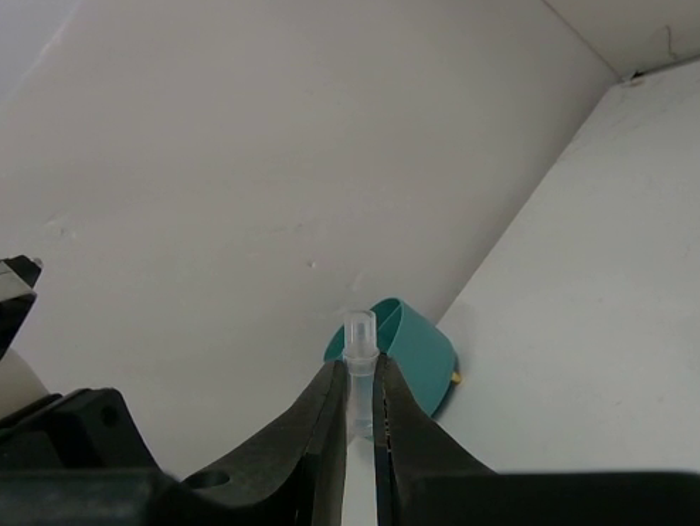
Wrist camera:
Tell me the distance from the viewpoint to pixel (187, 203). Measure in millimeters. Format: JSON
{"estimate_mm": 684}
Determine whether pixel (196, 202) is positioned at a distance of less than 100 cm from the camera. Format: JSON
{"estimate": true}
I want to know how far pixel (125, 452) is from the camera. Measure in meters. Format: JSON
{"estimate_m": 0.202}
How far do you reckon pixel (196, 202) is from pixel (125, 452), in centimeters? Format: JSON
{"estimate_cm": 51.3}
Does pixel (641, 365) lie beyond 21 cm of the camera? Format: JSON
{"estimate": true}
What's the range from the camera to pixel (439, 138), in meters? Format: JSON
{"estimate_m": 0.728}
